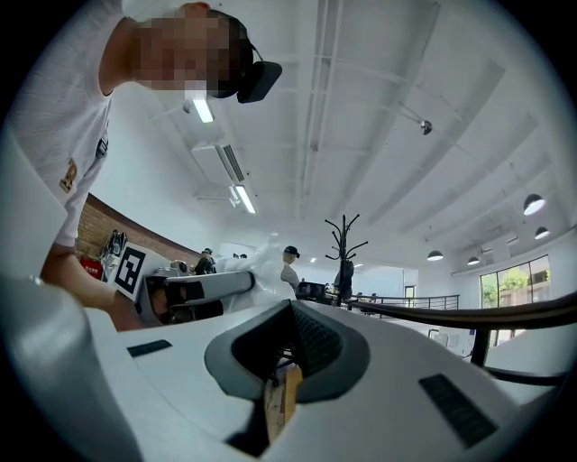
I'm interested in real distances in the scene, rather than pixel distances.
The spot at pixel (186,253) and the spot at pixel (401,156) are 6.46 metres apart.
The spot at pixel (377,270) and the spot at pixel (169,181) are 8.18 metres apart.
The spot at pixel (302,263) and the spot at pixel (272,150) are 4.17 metres apart.
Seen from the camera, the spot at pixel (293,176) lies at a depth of 3.49 metres.
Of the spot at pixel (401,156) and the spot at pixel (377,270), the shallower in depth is the spot at pixel (401,156).
